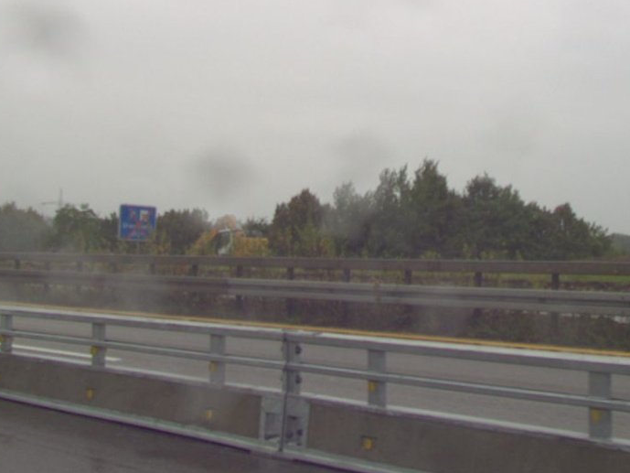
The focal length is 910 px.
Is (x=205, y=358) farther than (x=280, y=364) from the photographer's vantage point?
Yes

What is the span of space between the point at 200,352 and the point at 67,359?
5.55ft

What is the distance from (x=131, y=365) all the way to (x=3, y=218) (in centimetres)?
1067

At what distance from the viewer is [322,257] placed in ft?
53.7

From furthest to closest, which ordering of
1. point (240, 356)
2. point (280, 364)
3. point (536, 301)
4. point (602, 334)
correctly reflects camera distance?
point (536, 301), point (602, 334), point (240, 356), point (280, 364)

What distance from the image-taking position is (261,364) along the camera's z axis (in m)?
10.7

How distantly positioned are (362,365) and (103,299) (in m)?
11.3

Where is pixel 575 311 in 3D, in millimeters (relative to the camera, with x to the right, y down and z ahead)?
(3641, 1016, 12786)

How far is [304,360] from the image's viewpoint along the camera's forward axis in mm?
10865

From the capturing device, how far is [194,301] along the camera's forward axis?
18.0m

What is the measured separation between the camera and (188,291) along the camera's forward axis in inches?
710

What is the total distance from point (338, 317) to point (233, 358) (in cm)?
536

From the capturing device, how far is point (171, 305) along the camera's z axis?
18721 mm

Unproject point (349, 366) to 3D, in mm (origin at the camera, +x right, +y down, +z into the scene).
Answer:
(393, 1435, 10358)

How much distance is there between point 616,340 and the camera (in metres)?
12.0

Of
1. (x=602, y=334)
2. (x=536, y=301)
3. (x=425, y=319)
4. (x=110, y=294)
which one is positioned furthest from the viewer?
(x=110, y=294)

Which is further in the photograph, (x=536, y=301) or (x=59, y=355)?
(x=536, y=301)

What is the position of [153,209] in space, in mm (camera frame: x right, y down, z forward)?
(-9575, -1583, 53814)

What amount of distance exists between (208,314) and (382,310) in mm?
4143

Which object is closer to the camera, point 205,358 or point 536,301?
point 205,358

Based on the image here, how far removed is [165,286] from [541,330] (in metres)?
8.14

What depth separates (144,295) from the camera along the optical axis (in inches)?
782

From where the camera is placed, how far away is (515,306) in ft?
43.9
